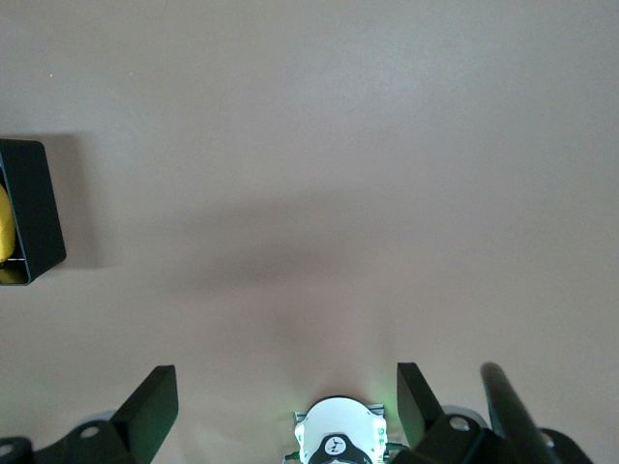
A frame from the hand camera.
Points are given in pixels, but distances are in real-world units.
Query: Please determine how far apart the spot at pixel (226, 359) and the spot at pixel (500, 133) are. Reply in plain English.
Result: Estimated: 64.3 cm.
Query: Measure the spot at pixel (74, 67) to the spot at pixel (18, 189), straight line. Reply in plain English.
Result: ~21.7 cm
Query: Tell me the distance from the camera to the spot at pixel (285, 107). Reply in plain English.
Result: The spot at pixel (285, 107) sits about 60.3 cm away.
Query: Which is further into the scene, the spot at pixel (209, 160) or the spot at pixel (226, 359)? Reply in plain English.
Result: The spot at pixel (226, 359).
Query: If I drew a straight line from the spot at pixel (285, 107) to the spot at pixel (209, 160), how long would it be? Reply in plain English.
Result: Around 15.8 cm, point to point.
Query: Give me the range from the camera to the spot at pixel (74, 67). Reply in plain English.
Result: 60.5 cm from the camera.
